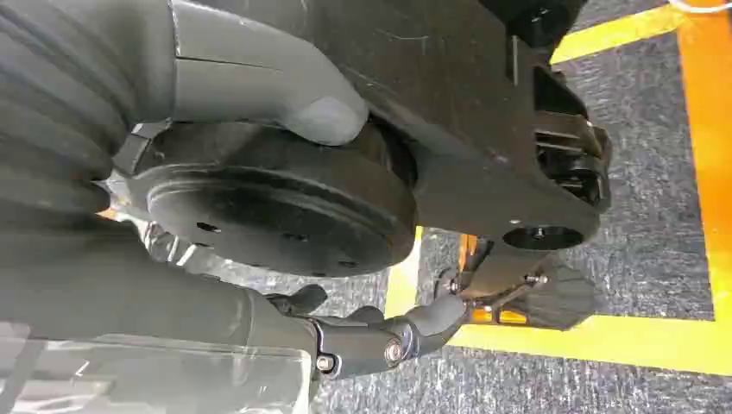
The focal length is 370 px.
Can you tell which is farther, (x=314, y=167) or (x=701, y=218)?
(x=701, y=218)

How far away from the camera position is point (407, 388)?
643mm

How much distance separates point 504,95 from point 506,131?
0.019 m

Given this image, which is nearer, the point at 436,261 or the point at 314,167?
the point at 314,167

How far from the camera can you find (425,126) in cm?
14.3

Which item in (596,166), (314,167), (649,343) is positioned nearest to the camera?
(314,167)

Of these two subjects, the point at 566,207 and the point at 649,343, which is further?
the point at 649,343

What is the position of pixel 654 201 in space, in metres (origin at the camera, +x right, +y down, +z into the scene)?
(0.425, -0.012, 0.546)

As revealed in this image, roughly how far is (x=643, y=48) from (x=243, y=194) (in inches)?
30.58

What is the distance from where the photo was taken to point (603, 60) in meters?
0.664

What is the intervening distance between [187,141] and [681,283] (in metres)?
0.620

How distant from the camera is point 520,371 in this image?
1.834ft

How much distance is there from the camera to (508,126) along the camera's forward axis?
0.172 m

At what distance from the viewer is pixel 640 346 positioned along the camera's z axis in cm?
49.4

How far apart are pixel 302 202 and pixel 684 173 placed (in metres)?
0.640

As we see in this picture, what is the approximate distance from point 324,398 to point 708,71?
85.2 cm

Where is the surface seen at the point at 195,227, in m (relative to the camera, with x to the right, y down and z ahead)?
(-0.065, 0.007, 0.142)

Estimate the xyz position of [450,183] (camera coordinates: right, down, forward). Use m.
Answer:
(0.040, -0.013, 0.179)

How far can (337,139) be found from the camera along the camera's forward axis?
118mm

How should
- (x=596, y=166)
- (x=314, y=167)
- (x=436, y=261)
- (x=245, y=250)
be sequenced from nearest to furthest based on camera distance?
1. (x=314, y=167)
2. (x=245, y=250)
3. (x=596, y=166)
4. (x=436, y=261)

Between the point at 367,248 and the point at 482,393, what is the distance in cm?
54.1

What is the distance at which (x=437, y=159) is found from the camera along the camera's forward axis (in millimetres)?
160

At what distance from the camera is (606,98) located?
63.8 centimetres
